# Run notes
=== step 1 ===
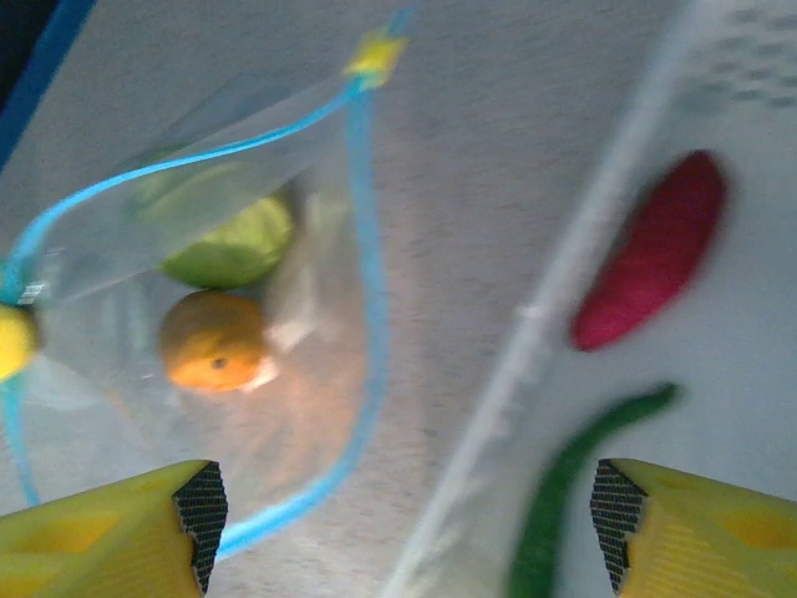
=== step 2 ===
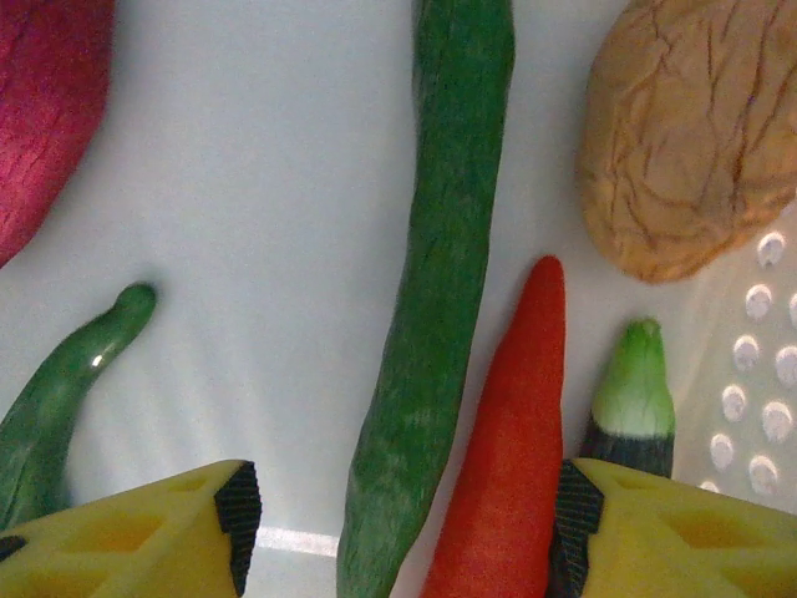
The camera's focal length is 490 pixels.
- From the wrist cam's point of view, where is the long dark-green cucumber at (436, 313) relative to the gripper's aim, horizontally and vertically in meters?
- Right 0.008 metres / up 0.013 metres.
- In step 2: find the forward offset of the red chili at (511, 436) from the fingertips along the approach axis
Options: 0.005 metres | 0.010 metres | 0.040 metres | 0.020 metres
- 0.040 metres
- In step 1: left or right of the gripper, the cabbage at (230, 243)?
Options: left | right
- left
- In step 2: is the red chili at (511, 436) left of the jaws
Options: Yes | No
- No
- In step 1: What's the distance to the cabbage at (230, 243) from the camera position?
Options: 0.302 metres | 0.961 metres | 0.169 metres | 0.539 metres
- 0.302 metres
